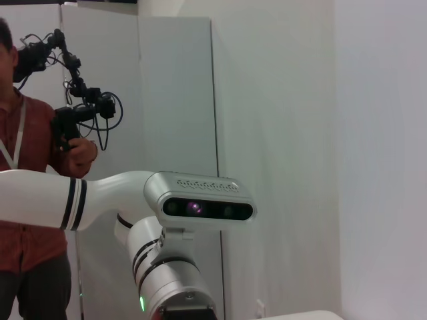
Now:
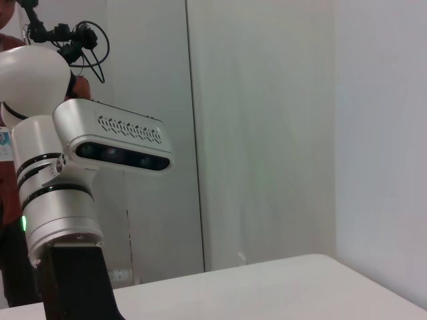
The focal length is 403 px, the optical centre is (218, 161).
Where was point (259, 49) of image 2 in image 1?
[277, 111]
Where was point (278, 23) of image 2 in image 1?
[294, 90]
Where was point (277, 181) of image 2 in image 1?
[293, 233]
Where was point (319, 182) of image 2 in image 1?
[332, 238]
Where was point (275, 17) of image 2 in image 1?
[292, 85]
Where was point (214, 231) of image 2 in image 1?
[234, 276]
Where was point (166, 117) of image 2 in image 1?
[192, 165]
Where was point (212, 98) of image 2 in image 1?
[235, 149]
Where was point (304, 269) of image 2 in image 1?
out of view
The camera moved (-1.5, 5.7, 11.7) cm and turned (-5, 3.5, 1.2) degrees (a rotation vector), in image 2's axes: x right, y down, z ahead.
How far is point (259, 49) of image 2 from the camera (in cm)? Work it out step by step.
Same point in image 1: (277, 111)
Lens distortion: small
Corrected for the turn = (277, 111) rotated by (5, -3.5, -1.2) degrees = (251, 74)
Parallax in y = 74 − 49 = 25 px
Pixels from centre = 74 − 161 = -87 px
Depth = (focal length × move down − pixels from centre × move ahead) / parallax = (403 × 5.7 − (-87) × 11.7) / 25 = (2297.1 − (-1017.9)) / 25 = 3315 / 25 = 132.6 cm
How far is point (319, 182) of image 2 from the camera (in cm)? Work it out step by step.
Same point in image 1: (332, 238)
Lens distortion: small
Corrected for the turn = (332, 238) rotated by (5, -3.5, -1.2) degrees = (306, 199)
Parallax in y = 199 − 182 = 17 px
Pixels from centre = 199 − 161 = 38 px
Depth = (focal length × move down − pixels from centre × move ahead) / parallax = (403 × 5.7 − 38 × 11.7) / 17 = (2297.1 − 444.6) / 17 = 1852.5 / 17 = 109.0 cm
